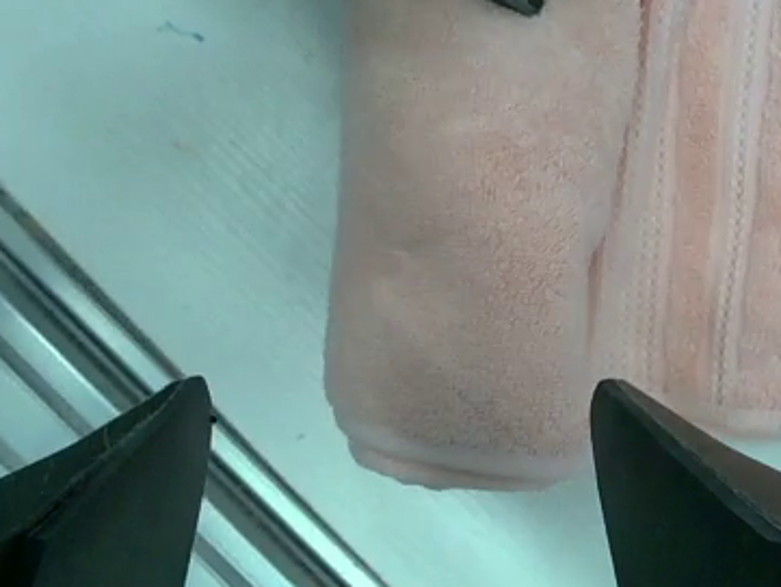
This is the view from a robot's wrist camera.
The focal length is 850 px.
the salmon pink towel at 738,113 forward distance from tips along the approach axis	12.3 cm
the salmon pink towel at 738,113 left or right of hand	right
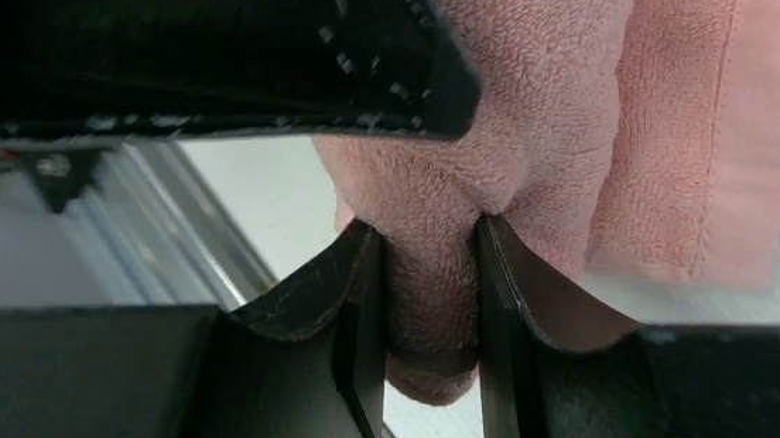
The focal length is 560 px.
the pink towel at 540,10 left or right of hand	right
